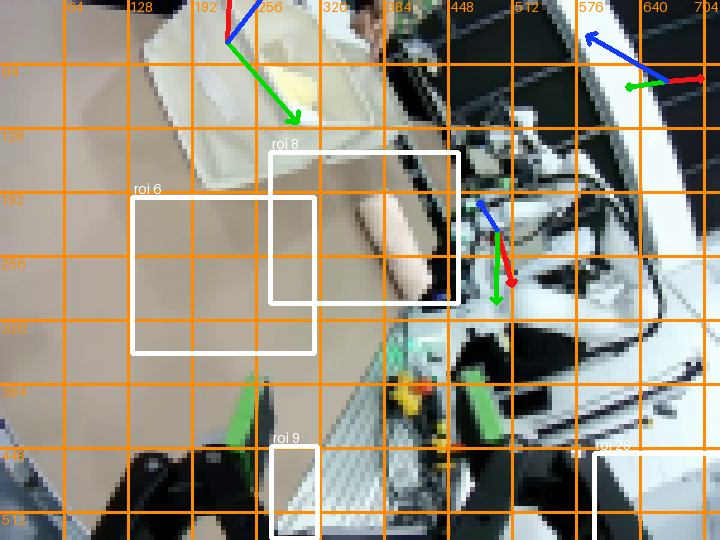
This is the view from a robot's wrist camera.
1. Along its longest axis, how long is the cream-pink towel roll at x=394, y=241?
approx. 22.0 cm
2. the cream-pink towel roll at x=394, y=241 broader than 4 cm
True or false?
true
